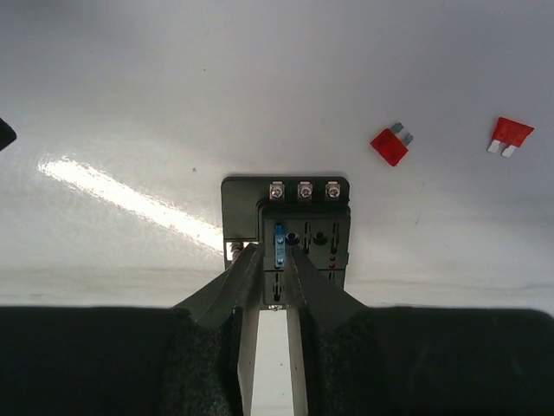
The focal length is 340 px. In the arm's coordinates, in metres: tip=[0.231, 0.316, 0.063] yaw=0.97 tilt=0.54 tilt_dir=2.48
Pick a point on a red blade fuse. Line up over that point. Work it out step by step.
Red blade fuse: pixel (511, 133)
Spot straight below the gripper: (266, 225)
Error right in the picture ≈ 0.135 m
Error up in the picture ≈ 0.044 m
Picture right, in the arm's axes = (cos(yaw), sin(yaw)) = (cos(0.97), sin(0.97)) = (0.565, 0.825)
Picture up, in the arm's axes = (-sin(yaw), cos(yaw)) = (-0.825, 0.565)
Move = error right × picture right + error up × picture up = 0.135 × (0.565, 0.825) + 0.044 × (-0.825, 0.565) = (0.040, 0.136) m
New position = tip + move = (0.231, 0.316) + (0.040, 0.136) = (0.271, 0.452) m
Distance to move = √(0.040² + 0.136²) = 0.142 m
Already lined up (within 0.02 m)? 0.142 ≥ 0.02, so no
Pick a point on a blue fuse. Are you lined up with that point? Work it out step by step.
Blue fuse: pixel (280, 233)
Spot straight below the gripper: (266, 225)
Error right in the picture ≈ 0.006 m
Error up in the picture ≈ -0.004 m
Picture right, in the arm's axes = (cos(yaw), sin(yaw)) = (cos(0.97), sin(0.97)) = (0.565, 0.825)
Picture up, in the arm's axes = (-sin(yaw), cos(yaw)) = (-0.825, 0.565)
Move = error right × picture right + error up × picture up = 0.006 × (0.565, 0.825) + (-0.004) × (-0.825, 0.565) = (0.007, 0.003) m
New position = tip + move = (0.231, 0.316) + (0.007, 0.003) = (0.238, 0.319) m
Distance to move = √(0.007² + 0.003²) = 0.008 m
Lined up (within 0.02 m)? 0.008 < 0.02, so yes
